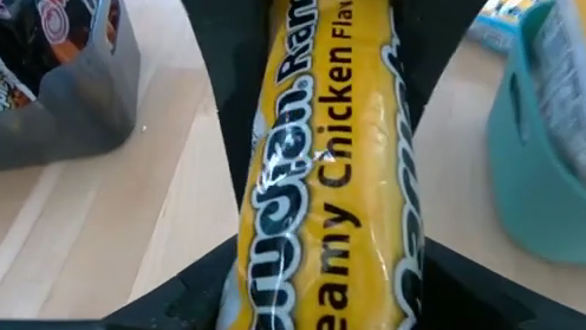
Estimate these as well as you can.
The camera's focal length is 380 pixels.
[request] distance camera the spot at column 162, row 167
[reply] I'd estimate 264 mm.
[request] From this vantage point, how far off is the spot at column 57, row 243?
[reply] Its depth is about 234 mm.
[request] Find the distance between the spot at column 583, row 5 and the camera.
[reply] Maybe 179 mm.
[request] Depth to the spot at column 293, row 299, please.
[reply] Roughly 62 mm.
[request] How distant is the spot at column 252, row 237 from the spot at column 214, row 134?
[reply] My estimate is 218 mm.
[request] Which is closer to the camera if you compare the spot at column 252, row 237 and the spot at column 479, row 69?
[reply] The spot at column 252, row 237, it seems.
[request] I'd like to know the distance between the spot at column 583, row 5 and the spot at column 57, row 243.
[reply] Straight line: 312 mm.
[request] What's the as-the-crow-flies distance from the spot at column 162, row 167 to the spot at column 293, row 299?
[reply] Best guess: 222 mm.
